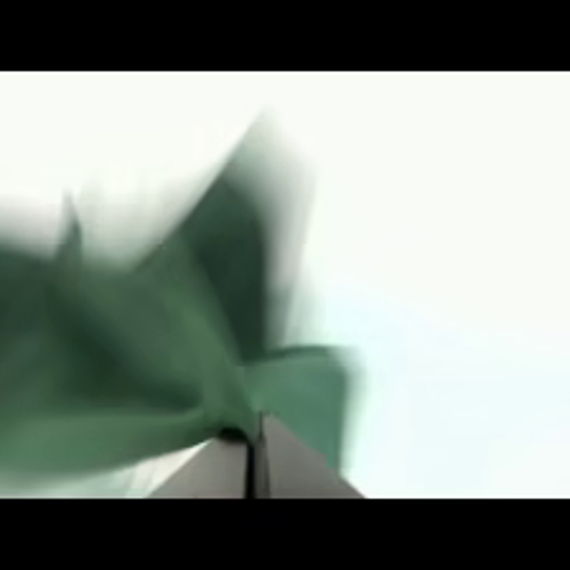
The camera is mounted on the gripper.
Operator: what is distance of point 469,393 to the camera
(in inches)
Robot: 17.2
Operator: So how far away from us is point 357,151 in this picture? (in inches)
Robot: 17.9
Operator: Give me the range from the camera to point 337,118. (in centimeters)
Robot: 45.9
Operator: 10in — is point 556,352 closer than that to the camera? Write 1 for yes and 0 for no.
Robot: 0
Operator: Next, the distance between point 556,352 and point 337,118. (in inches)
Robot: 9.4
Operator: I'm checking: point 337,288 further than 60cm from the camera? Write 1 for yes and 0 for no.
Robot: 0
